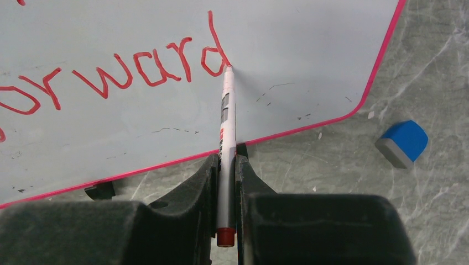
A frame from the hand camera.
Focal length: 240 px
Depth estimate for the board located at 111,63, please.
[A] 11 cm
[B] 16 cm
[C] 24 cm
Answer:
[B] 16 cm
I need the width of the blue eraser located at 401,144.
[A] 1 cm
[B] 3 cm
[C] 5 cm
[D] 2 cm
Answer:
[C] 5 cm
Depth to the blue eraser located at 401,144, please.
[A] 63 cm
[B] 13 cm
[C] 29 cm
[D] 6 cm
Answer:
[C] 29 cm
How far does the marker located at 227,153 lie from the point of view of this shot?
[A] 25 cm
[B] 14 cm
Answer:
[B] 14 cm
